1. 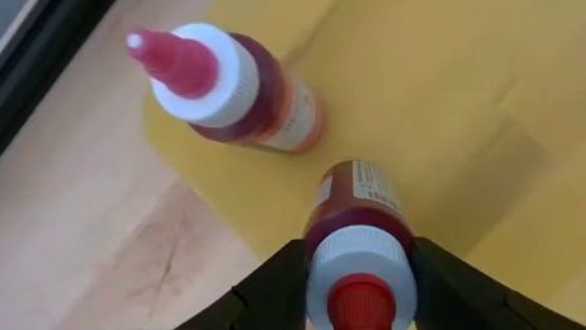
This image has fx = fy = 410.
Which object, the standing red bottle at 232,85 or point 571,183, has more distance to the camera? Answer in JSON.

{"answer": "point 571,183"}

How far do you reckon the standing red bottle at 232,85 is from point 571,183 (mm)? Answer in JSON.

{"answer_mm": 153}

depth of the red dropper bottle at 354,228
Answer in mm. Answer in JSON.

{"answer_mm": 99}

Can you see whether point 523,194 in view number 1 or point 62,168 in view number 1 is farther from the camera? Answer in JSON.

{"answer": "point 62,168 in view number 1"}

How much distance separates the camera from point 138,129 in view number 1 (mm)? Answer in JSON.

{"answer_mm": 231}

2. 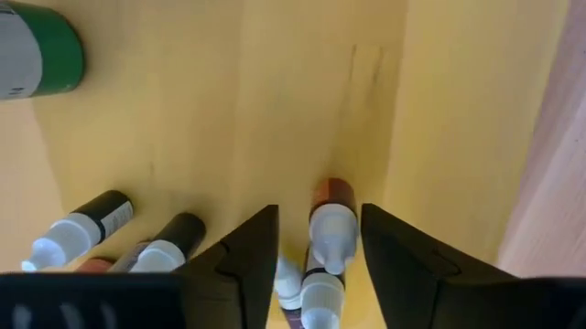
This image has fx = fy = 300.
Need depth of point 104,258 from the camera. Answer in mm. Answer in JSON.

{"answer_mm": 165}

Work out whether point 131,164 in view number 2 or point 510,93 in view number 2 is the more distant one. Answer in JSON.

{"answer": "point 131,164 in view number 2"}

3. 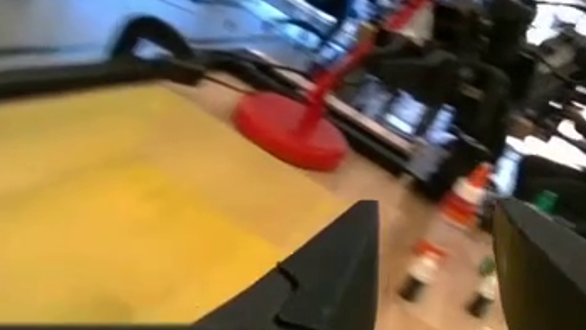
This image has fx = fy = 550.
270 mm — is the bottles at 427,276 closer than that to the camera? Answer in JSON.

{"answer": false}

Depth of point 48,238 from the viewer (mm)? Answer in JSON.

{"answer_mm": 372}

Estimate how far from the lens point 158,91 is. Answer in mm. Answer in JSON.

{"answer_mm": 478}

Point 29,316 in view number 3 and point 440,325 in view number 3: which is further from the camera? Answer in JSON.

{"answer": "point 440,325 in view number 3"}

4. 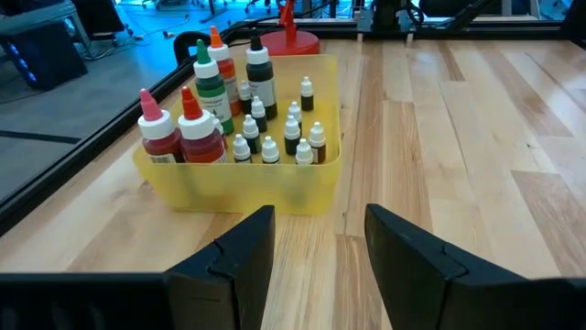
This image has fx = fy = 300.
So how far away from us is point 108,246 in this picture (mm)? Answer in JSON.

{"answer_mm": 267}

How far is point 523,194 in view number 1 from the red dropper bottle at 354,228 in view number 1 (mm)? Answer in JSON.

{"answer_mm": 117}

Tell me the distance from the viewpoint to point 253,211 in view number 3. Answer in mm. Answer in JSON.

{"answer_mm": 489}

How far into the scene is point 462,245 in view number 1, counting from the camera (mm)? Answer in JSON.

{"answer_mm": 182}

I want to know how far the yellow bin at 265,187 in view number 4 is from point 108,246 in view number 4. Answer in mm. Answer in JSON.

{"answer_mm": 155}

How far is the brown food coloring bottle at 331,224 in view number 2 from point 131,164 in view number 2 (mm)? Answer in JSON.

{"answer_mm": 103}

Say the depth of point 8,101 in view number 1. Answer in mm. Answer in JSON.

{"answer_mm": 237}

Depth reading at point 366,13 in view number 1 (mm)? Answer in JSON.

{"answer_mm": 197}

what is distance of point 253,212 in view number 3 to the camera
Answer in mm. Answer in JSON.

{"answer_mm": 491}

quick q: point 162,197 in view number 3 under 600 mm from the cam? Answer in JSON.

{"answer": true}

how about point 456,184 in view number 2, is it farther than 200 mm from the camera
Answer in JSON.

{"answer": false}

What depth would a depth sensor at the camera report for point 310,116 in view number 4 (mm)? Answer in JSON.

{"answer_mm": 419}

